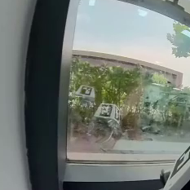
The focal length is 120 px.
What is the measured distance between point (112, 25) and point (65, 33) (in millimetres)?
198

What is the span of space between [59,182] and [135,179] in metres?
0.165

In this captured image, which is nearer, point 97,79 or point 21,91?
point 21,91

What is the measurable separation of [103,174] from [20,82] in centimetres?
22.9

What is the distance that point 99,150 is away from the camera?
29.7cm

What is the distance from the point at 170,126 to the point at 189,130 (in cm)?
8.7

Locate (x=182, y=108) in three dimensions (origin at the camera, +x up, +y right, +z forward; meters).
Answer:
(-0.027, 0.266, 0.330)

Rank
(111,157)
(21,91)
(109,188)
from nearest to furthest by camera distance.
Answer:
(21,91), (109,188), (111,157)

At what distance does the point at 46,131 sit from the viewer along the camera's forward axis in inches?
5.66

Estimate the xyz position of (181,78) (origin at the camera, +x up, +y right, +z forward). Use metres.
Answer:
(0.061, 0.249, 0.331)

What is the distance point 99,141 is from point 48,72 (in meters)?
0.221

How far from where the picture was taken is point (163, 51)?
1.066 feet

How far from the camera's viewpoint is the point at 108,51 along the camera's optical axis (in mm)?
310

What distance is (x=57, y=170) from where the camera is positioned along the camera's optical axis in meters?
0.145

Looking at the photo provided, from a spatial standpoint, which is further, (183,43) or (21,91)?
(183,43)

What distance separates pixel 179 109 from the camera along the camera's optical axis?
32.8 cm

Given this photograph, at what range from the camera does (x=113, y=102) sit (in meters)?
0.309

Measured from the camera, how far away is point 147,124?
316 millimetres

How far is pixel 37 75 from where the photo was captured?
14.6 cm

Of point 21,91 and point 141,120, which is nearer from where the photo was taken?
point 21,91

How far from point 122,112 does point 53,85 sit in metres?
0.210

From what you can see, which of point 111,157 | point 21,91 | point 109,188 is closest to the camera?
point 21,91

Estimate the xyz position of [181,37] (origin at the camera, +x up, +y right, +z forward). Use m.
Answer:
(0.188, 0.249, 0.331)
